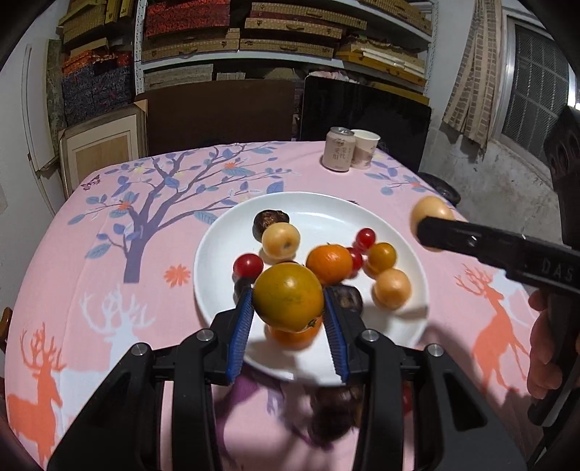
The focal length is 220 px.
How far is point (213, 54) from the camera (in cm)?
81.8
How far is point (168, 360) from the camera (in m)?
0.066
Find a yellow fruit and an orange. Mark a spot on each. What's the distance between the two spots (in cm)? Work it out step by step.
Yellow fruit: pixel (289, 298), depth ~ 10.4 cm
Orange: pixel (329, 262), depth ~ 20.9 cm
Offset in the image plane ~ 4.0 cm
Depth offset = 20.9 - 10.4 = 10.5 cm
Distance = sqrt(offset in the image plane**2 + depth offset**2) = sqrt(4.0**2 + 10.5**2) = 11.2 cm
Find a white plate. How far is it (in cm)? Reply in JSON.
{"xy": [323, 218], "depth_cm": 31.5}
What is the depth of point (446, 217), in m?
0.117
